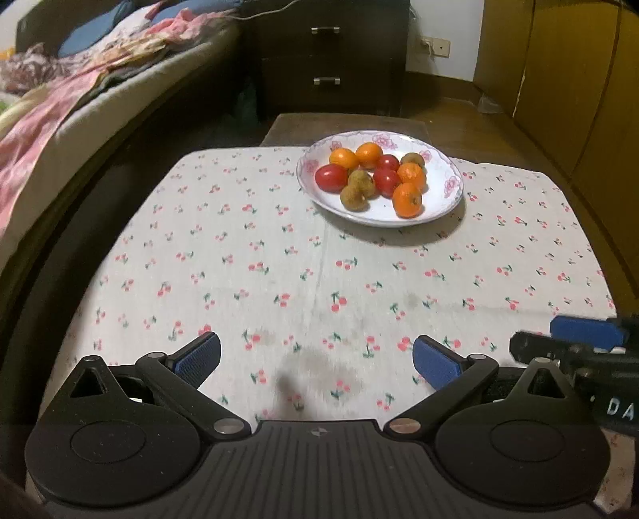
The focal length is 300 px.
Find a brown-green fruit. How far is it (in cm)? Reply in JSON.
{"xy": [351, 197], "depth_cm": 29.0}
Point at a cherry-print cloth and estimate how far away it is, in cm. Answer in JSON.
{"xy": [316, 303], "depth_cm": 24.6}
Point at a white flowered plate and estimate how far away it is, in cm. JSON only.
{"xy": [444, 183], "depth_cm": 31.5}
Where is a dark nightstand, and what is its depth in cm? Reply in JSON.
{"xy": [318, 54], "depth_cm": 83.0}
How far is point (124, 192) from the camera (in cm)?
35.4
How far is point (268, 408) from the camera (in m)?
0.194
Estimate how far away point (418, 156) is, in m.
0.324
